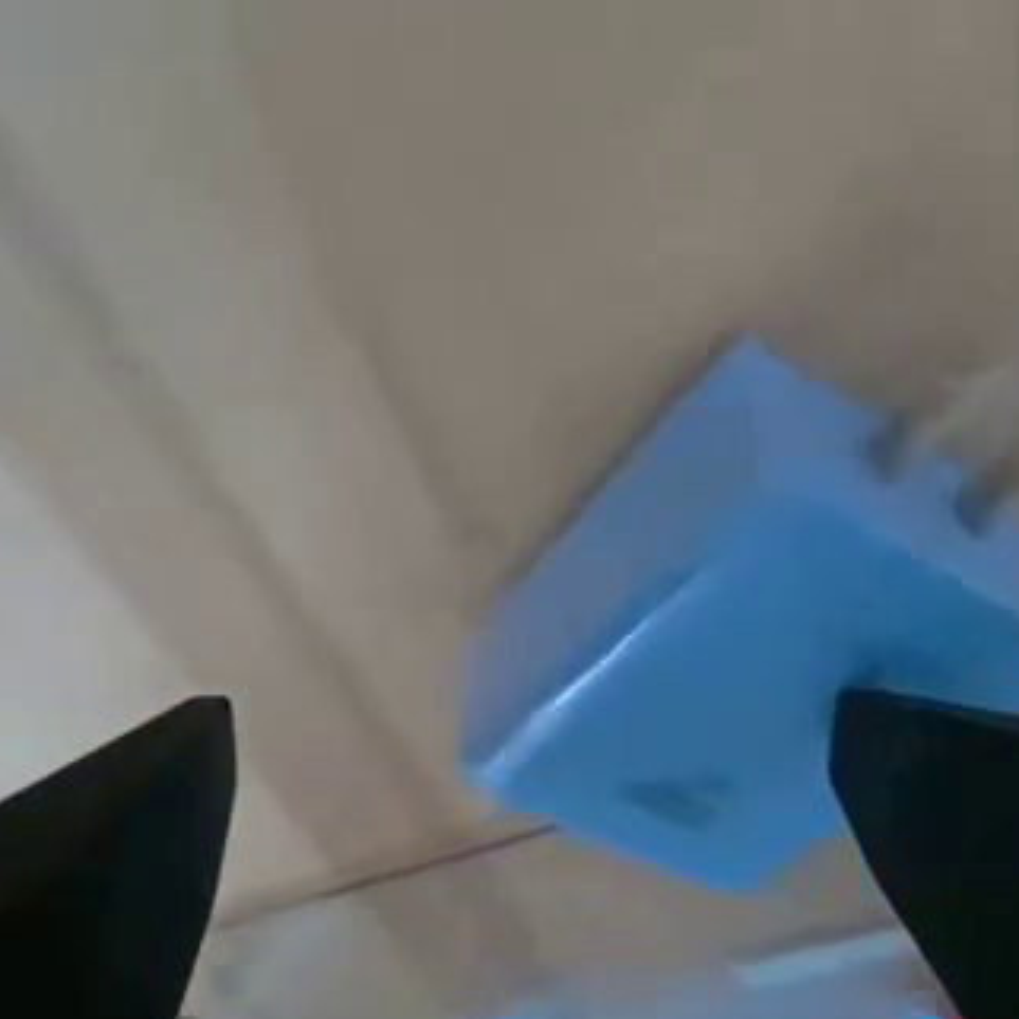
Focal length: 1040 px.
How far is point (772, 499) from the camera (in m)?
0.097
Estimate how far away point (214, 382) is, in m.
0.122
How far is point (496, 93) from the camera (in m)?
0.099
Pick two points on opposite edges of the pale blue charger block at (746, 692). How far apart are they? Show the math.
Physical size ~ 6.0 cm
Edges: (613, 845), (947, 462)
Size in the image = sqrt((947 - 613)**2 + (845 - 462)**2) = 508 px
